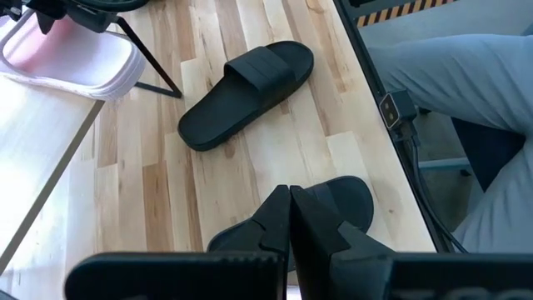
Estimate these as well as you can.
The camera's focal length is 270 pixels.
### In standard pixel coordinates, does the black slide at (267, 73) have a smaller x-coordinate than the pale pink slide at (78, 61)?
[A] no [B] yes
A

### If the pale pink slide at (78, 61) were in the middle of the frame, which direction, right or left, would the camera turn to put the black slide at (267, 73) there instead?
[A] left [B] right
B

